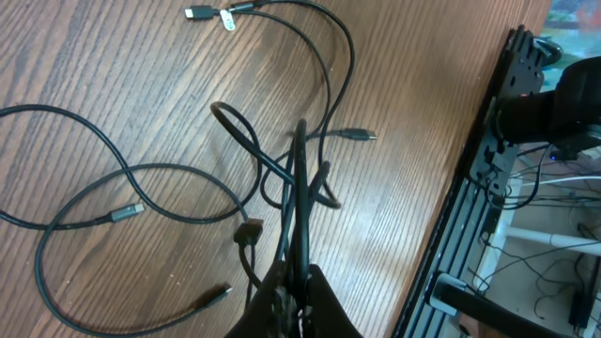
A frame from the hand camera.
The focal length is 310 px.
(1) I'm trying to figure out if point x=327, y=253 or point x=572, y=210 is closer to the camera. Which?
Solution: point x=327, y=253
(2) Which is more close to camera, point x=561, y=195 or point x=210, y=311?
Solution: point x=210, y=311
(3) I'd like the distance from the camera to point x=207, y=60.
Solution: 31.6 centimeters
(4) Which is nearest the camera out of point x=517, y=147 and point x=44, y=161?
Solution: point x=44, y=161
